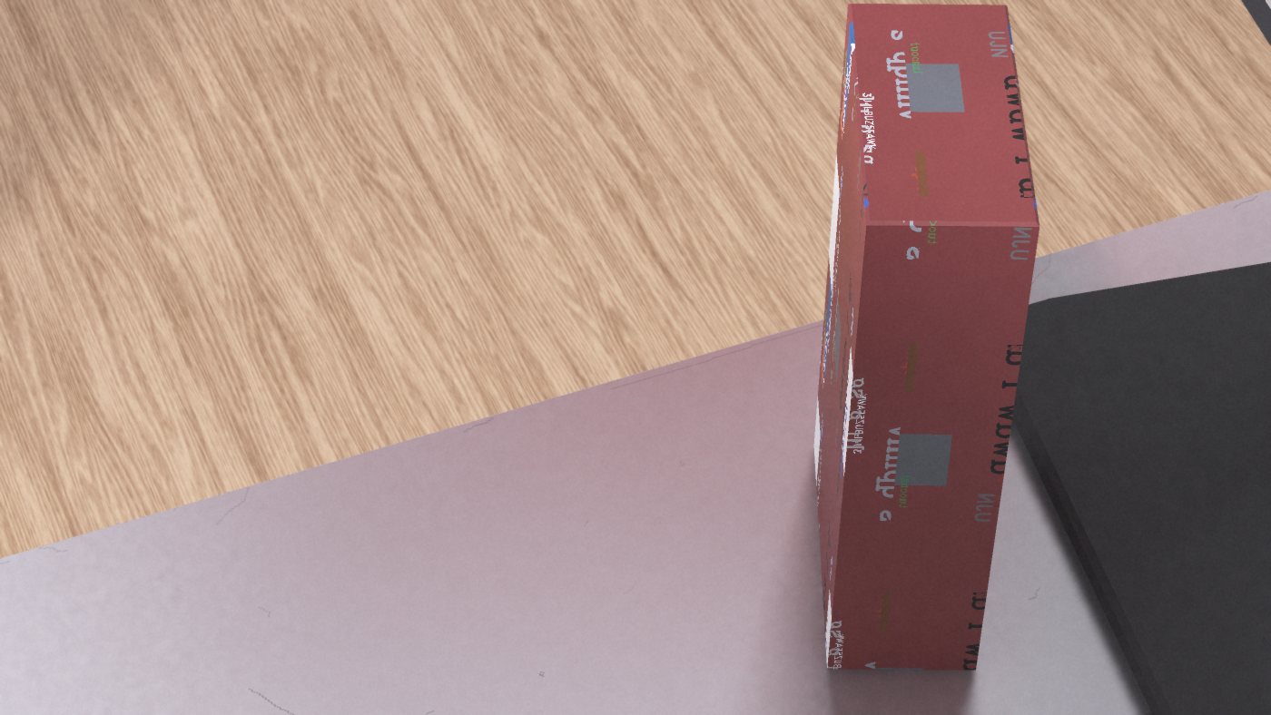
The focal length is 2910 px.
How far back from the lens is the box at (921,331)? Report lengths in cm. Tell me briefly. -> Around 70.7 cm.
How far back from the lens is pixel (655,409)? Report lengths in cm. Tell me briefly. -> Around 86.9 cm.
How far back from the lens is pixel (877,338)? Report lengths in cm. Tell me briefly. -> Around 70.9 cm.
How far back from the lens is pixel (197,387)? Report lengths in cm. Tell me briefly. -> Around 186.1 cm.
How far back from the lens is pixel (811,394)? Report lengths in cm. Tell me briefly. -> Around 87.4 cm.
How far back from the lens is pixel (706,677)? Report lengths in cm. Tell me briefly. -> Around 79.5 cm.
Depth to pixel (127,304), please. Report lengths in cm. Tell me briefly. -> 191.6 cm, roughly.
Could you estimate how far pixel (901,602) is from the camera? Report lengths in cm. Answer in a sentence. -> I'd say 77.7 cm.
